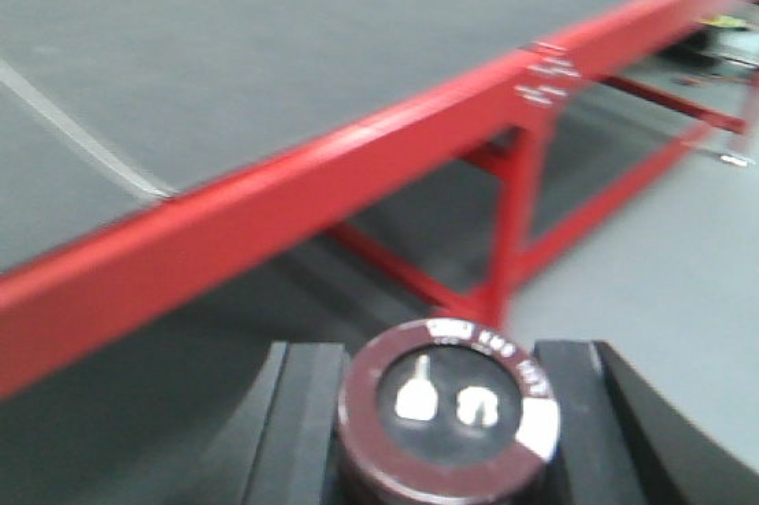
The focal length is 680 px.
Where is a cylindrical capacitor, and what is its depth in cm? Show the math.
Location: (448, 418)
Edges: (340, 438), (556, 438)
Size in the image = 556 - 340 = 216 px
True size ~ 2.9 cm
Depth = focal length * true size / size in the image = 680 * 2.9 / 216 = 9.1 cm
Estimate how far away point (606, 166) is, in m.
2.101
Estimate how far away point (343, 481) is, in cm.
9.0
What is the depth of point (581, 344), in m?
0.114
